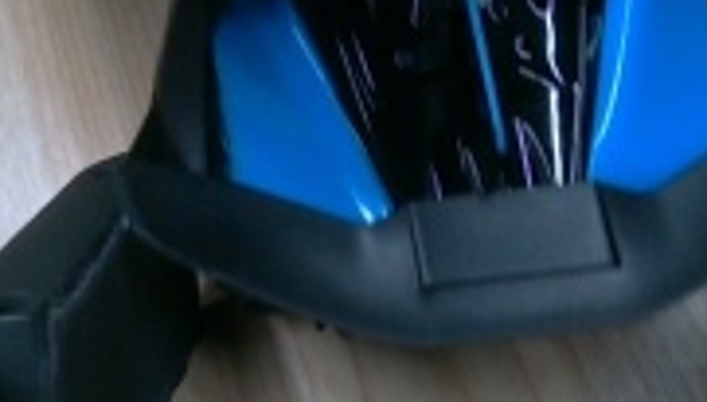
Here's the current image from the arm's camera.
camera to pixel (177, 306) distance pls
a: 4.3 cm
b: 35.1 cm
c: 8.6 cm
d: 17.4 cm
c
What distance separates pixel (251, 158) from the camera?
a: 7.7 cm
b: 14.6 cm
a
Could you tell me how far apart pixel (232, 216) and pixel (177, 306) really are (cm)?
1.8 cm.
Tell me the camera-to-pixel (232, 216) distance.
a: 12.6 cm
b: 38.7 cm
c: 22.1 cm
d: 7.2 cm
d
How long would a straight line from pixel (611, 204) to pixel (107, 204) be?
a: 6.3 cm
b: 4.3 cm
b
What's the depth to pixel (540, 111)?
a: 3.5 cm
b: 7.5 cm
b
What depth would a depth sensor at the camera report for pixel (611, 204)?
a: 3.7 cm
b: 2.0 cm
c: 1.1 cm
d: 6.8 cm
d
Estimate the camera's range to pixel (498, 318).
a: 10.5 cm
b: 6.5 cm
b
